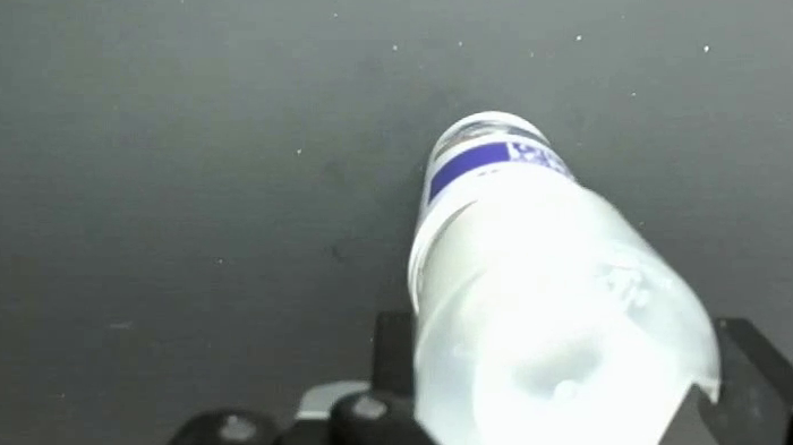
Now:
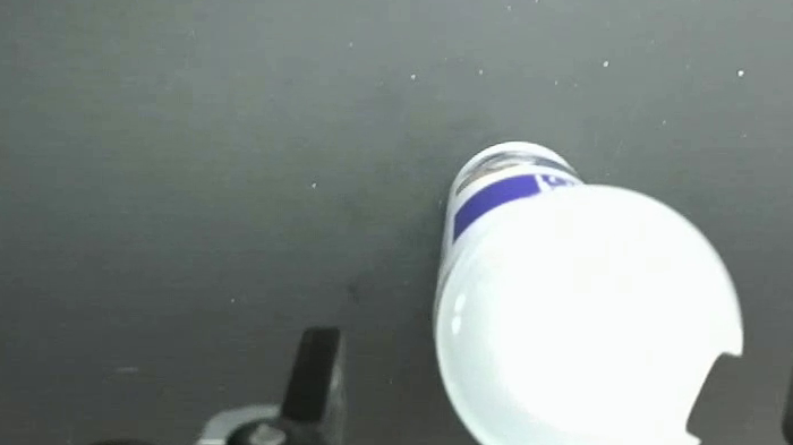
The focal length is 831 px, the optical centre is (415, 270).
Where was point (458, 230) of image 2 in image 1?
[433, 192]
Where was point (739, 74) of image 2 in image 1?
[704, 48]
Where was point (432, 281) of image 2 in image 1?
[409, 243]
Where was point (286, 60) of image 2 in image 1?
[272, 31]
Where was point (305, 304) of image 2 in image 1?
[290, 266]
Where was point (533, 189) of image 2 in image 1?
[504, 156]
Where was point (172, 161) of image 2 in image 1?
[162, 127]
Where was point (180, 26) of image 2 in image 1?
out of view
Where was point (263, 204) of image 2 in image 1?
[250, 170]
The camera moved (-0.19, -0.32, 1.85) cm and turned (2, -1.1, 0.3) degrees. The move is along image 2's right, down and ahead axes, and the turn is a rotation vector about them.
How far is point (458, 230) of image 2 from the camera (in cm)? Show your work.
Same point in image 1: (433, 192)
Lens distortion: small
Corrected for the turn = (433, 192) rotated by (-2, 1.1, -0.3) degrees = (449, 221)
Shift in x = 449 − 458 = -9 px, too small to triangulate
Depth ≈ 24.7 cm
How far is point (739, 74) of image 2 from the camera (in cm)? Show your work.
Same point in image 1: (704, 48)
Lens distortion: small
Corrected for the turn = (704, 48) rotated by (-2, 1.1, -0.3) degrees = (718, 76)
Shift in x = 718 − 739 = -21 px
Pixels from centre = 718 − 415 = 303 px
Depth = (focal length × move right − pixels from centre × move ahead) ÷ shift = (831 × (-0.19) − 303 × 1.85) ÷ (-21) = (-157.89 − 560.55) ÷ (-21) = -718.44 ÷ (-21) = 34.2 cm
